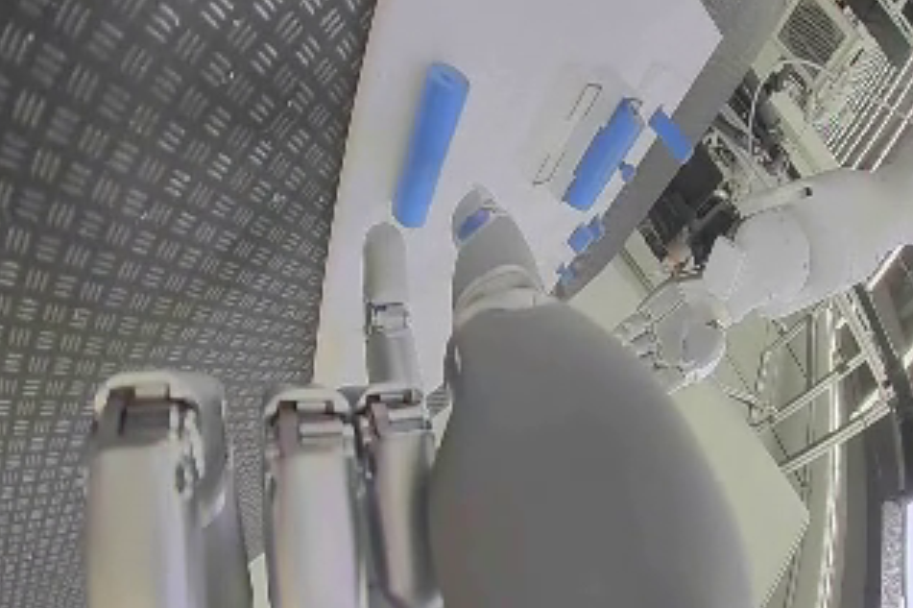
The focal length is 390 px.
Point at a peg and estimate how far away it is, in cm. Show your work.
Position in the image: (430, 142)
Endpoints: (411, 225), (449, 68)
Size in pixels = sqrt((449 - 411)^2 + (225 - 68)^2) = 162 px
Real size: about 5.0 cm
Distance = focal length * real size / size in pixels = 390 * 5.0 / 162 = 12.0 cm
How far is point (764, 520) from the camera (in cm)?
105.4
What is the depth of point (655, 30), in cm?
20.1
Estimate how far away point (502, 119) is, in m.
0.167
